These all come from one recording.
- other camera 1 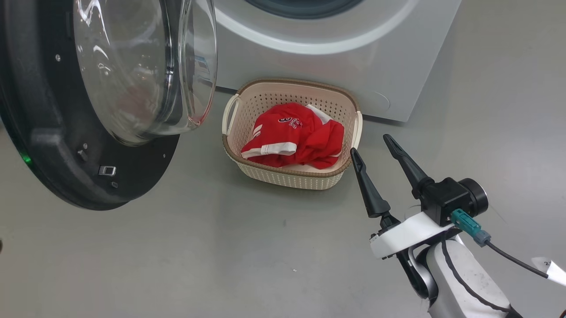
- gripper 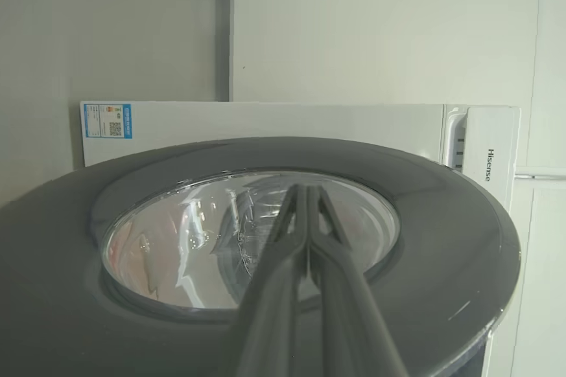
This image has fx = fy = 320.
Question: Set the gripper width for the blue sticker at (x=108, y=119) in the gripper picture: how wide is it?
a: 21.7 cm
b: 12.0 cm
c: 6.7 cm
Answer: c

